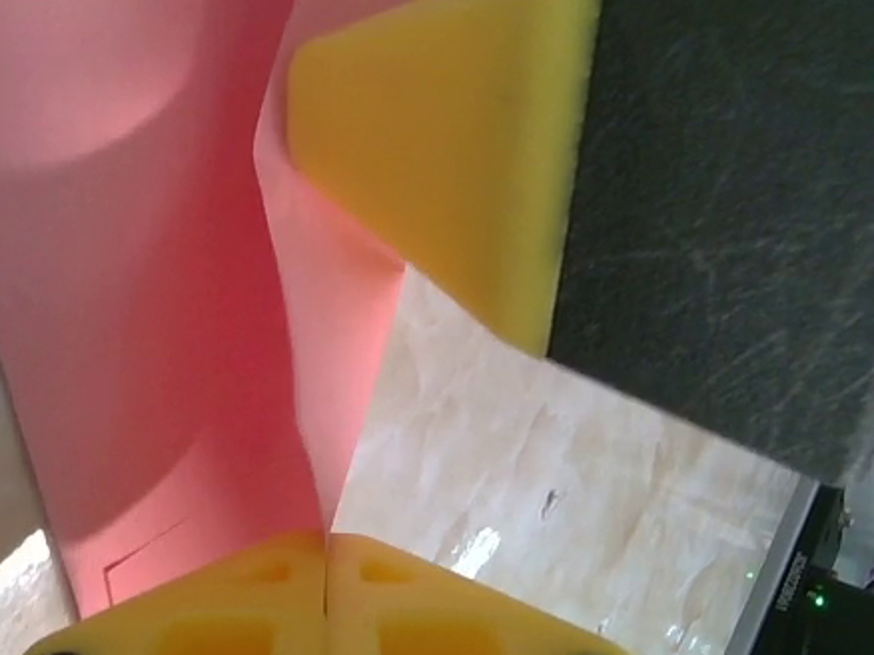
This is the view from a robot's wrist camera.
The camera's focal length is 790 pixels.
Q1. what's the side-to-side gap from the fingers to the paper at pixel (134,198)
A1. For the paper at pixel (134,198): 24 mm to the left.

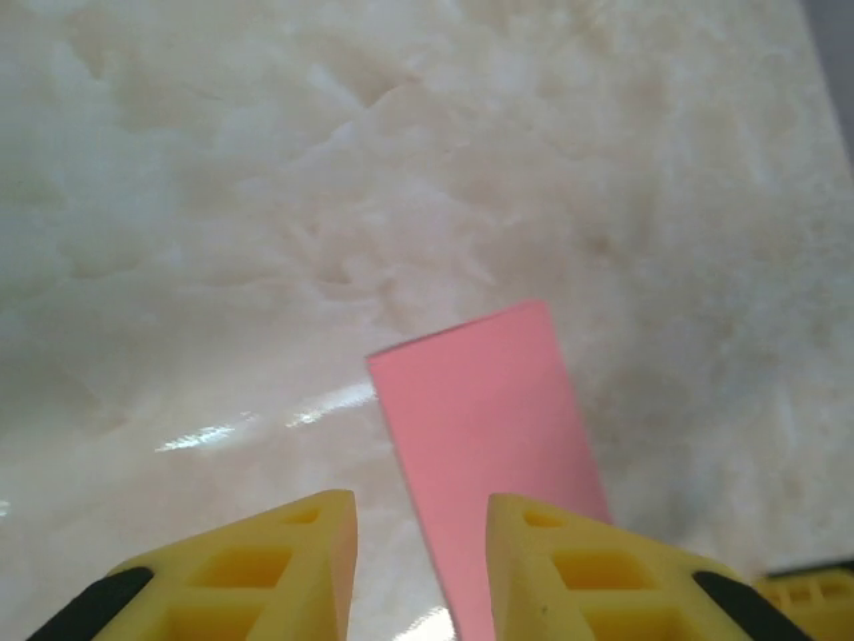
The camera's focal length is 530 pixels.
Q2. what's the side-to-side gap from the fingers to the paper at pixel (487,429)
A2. For the paper at pixel (487,429): 27 mm to the right.

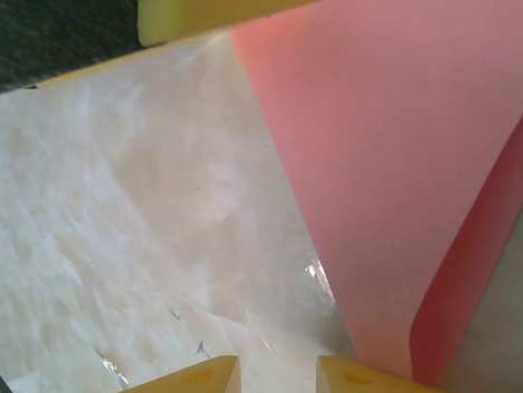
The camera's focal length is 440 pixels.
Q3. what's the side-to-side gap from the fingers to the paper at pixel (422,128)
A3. For the paper at pixel (422,128): 26 mm to the right.

